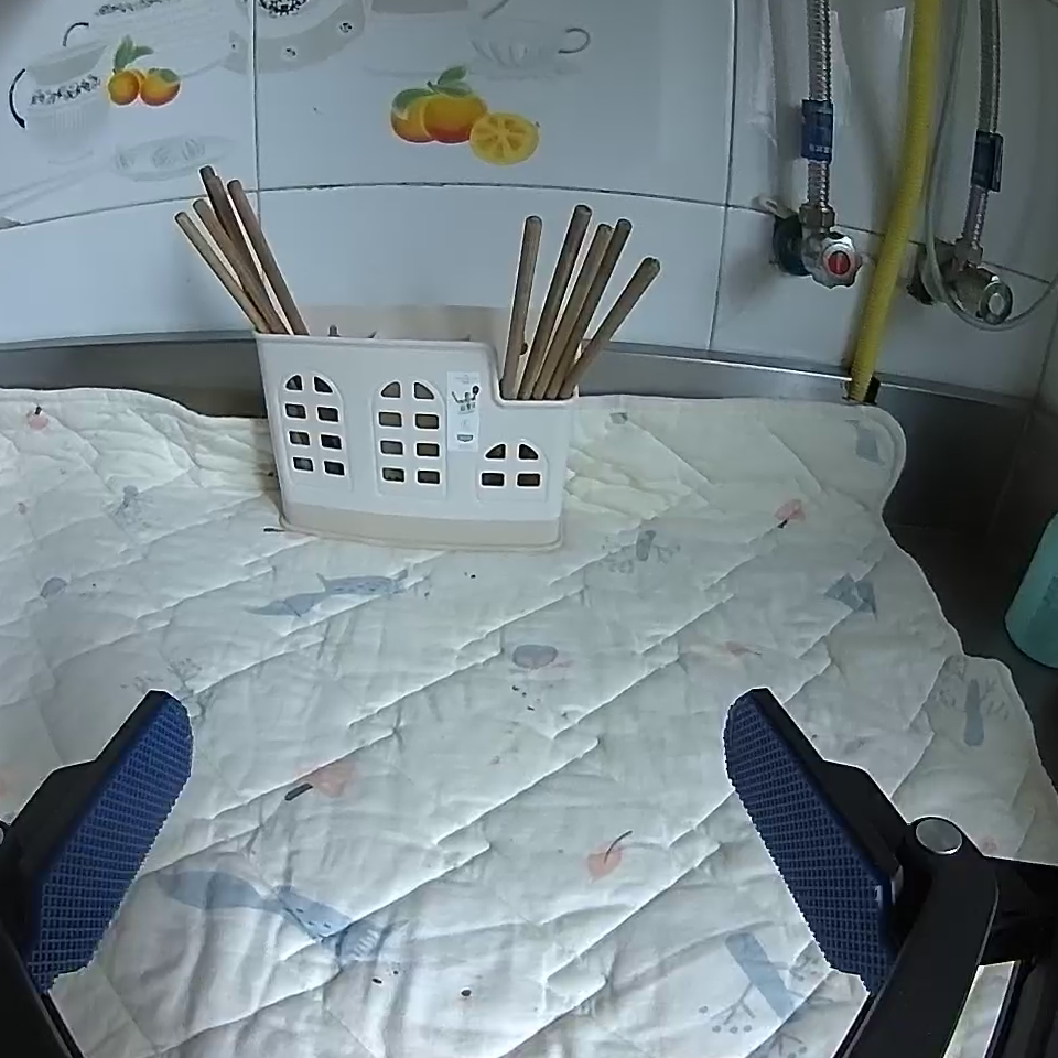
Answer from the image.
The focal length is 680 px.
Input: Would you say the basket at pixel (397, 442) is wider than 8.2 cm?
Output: yes
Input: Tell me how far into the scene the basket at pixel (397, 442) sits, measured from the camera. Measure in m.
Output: 0.407 m
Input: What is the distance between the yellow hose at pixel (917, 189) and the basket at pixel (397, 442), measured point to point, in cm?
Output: 39.8 cm
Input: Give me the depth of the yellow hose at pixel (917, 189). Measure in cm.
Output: 34.6 cm
